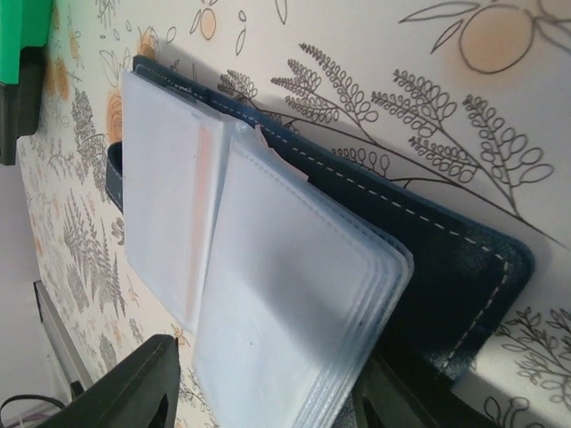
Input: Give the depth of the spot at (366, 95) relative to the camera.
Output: about 8.7 cm
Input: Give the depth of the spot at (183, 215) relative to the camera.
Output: about 12.8 cm
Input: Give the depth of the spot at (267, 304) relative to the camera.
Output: about 9.6 cm
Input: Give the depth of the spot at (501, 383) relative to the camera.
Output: about 7.8 cm
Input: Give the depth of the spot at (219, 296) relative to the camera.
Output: about 11.4 cm
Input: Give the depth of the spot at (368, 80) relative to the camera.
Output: about 8.5 cm
